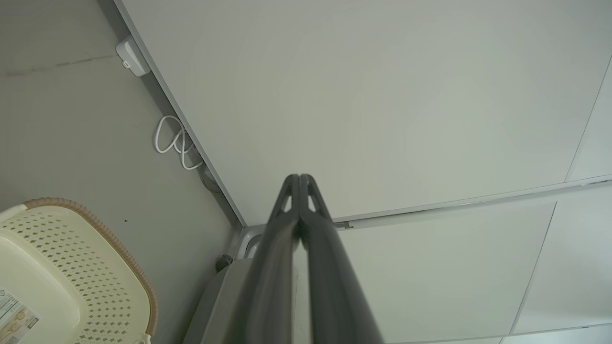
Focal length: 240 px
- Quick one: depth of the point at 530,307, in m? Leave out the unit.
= 1.081
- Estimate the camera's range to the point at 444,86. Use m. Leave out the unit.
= 0.616
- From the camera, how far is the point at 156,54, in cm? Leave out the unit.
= 61.0
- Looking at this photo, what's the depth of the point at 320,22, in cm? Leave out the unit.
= 55.3
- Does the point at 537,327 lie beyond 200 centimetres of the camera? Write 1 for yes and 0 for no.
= 0
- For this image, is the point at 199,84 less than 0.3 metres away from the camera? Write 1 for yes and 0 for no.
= 0
